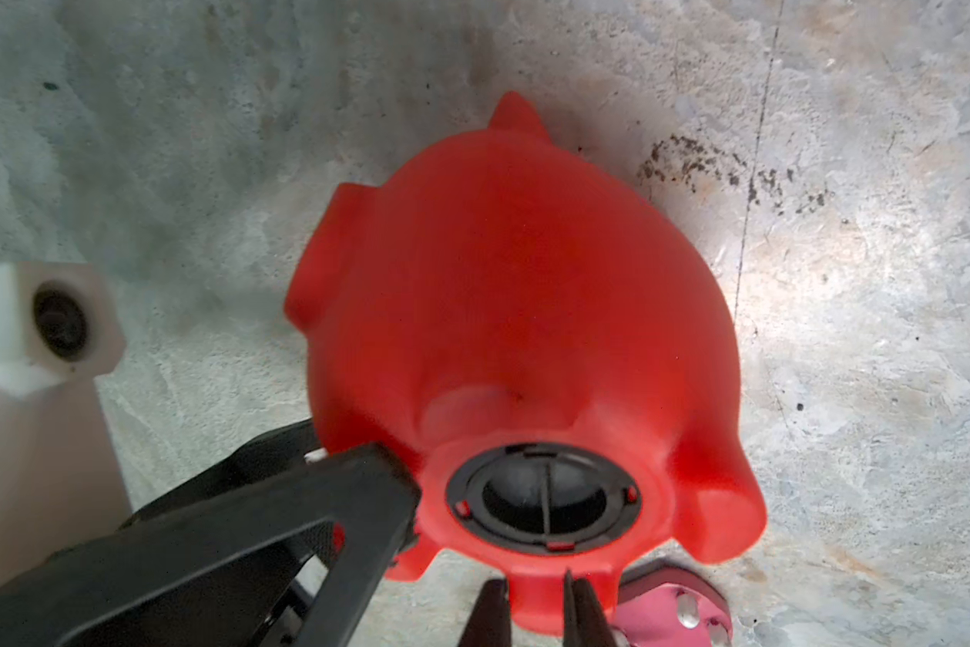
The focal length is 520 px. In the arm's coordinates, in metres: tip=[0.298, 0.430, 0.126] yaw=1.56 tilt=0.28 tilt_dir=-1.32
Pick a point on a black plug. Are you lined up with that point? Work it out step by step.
Black plug: at (545, 495)
Going straight down, the gripper lands at: (561, 485)
Offset right in the picture ≈ -0.004 m
Offset up in the picture ≈ -0.004 m
Picture right, in the arm's axes = (cos(yaw), sin(yaw)) = (cos(1.56), sin(1.56)) = (0.011, 1.000)
Picture up, in the arm's axes = (-sin(yaw), cos(yaw)) = (-1.000, 0.011)
Move = offset right × picture right + offset up × picture up = -0.004 × (0.011, 1.000) + (-0.004) × (-1.000, 0.011) = (0.004, -0.004) m
New position = tip + move = (0.298, 0.430) + (0.004, -0.004) = (0.302, 0.426) m
Distance to move = √(0.004² + (-0.004)²) = 0.006 m
Lined up (within 0.02 m)? 0.006 < 0.02, so yes
